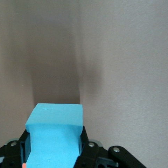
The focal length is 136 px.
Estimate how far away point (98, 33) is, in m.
0.174
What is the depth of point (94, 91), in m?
0.190
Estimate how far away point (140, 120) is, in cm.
18.3
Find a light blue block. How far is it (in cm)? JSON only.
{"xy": [55, 134], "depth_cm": 13.2}
